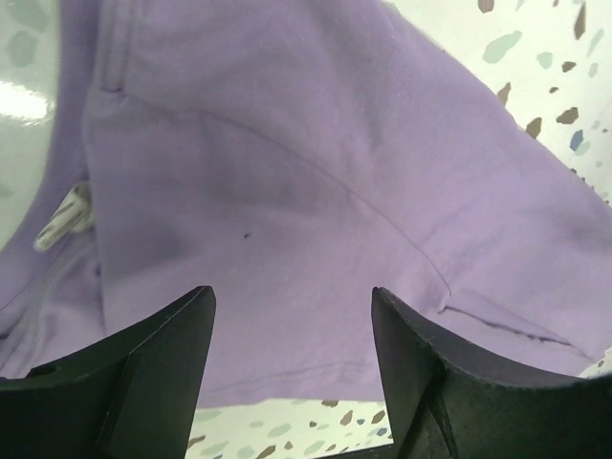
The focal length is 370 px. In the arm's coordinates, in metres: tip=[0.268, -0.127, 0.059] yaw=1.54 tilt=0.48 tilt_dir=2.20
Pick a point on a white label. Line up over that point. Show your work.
White label: at (73, 217)
Where the gripper would land: (256, 231)
Error right in the image ≈ -0.076 m
Error up in the image ≈ 0.024 m
Image right, in the arm's axes = (cos(yaw), sin(yaw)) = (cos(1.54), sin(1.54)) = (0.031, 1.000)
Image up, in the arm's axes = (-sin(yaw), cos(yaw)) = (-1.000, 0.031)
Move = error right × image right + error up × image up = -0.076 × (0.031, 1.000) + 0.024 × (-1.000, 0.031) = (-0.026, -0.075) m
New position = tip + move = (0.268, -0.127) + (-0.026, -0.075) = (0.242, -0.202) m
Distance to move = √((-0.026)² + (-0.075)²) = 0.079 m
Lined up before moving (within 0.02 m)? 0.079 ≥ 0.02, so no
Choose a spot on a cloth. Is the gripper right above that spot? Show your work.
Cloth: at (294, 157)
Where the gripper would land: (256, 231)
Error right in the image ≈ 0.020 m
Error up in the image ≈ 0.037 m
Image right, in the arm's axes = (cos(yaw), sin(yaw)) = (cos(1.54), sin(1.54)) = (0.031, 1.000)
Image up, in the arm's axes = (-sin(yaw), cos(yaw)) = (-1.000, 0.031)
Move = error right × image right + error up × image up = 0.020 × (0.031, 1.000) + 0.037 × (-1.000, 0.031) = (-0.036, 0.021) m
New position = tip + move = (0.268, -0.127) + (-0.036, 0.021) = (0.232, -0.106) m
Distance to move = √((-0.036)² + 0.021²) = 0.042 m
Lined up (within 0.02 m)? 0.042 ≥ 0.02, so no
